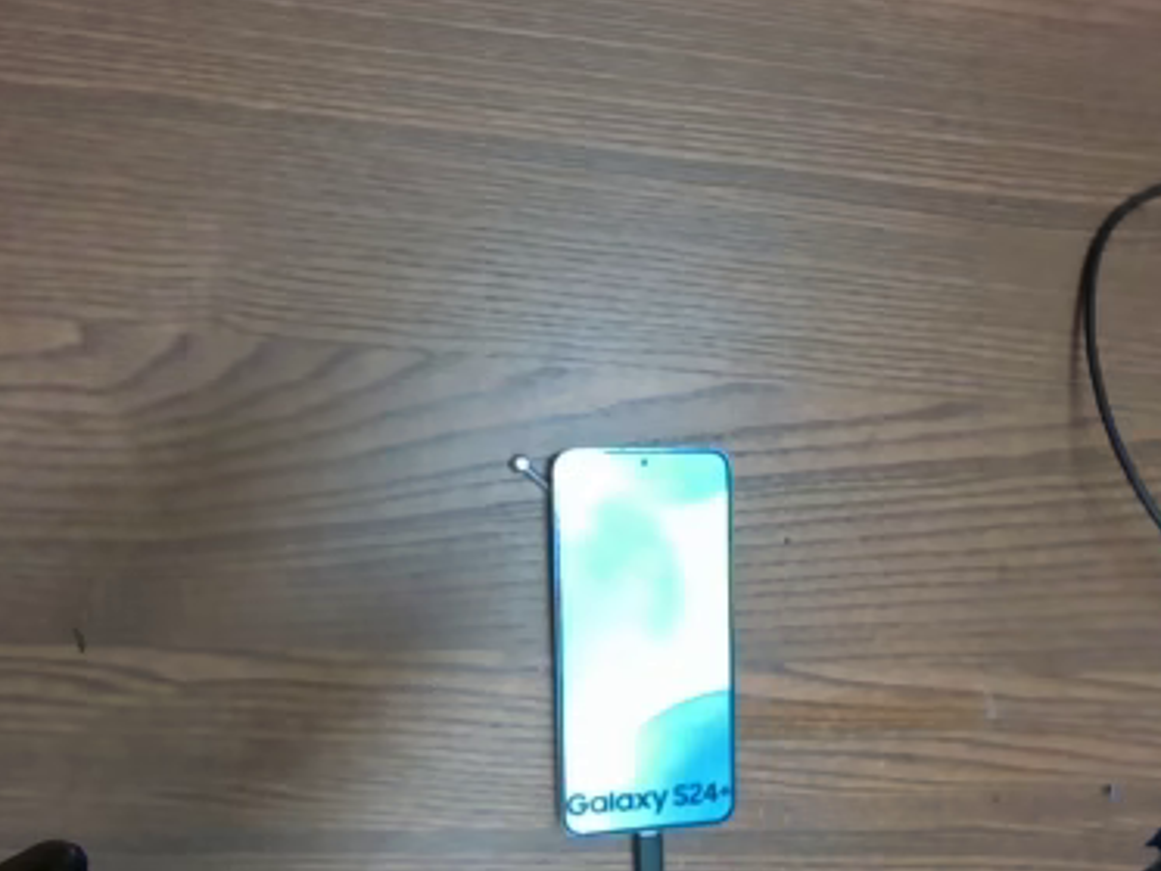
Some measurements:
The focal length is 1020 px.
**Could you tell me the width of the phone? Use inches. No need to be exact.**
around 3 in

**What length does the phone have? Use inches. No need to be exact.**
around 6 in

